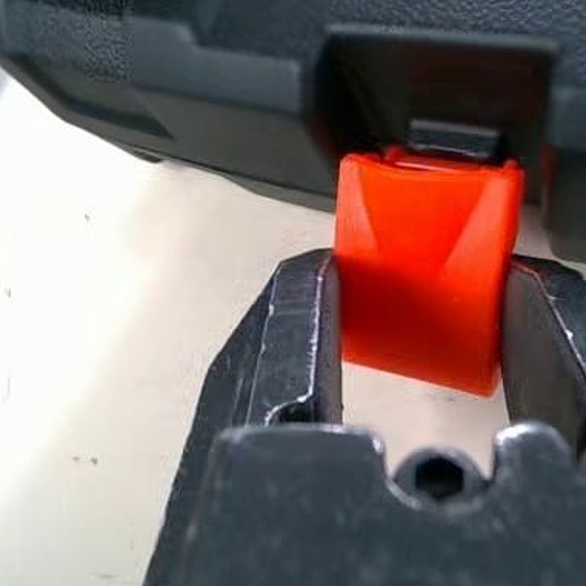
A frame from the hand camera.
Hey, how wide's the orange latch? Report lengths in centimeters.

2.8

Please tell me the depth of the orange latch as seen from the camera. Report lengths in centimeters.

9.7

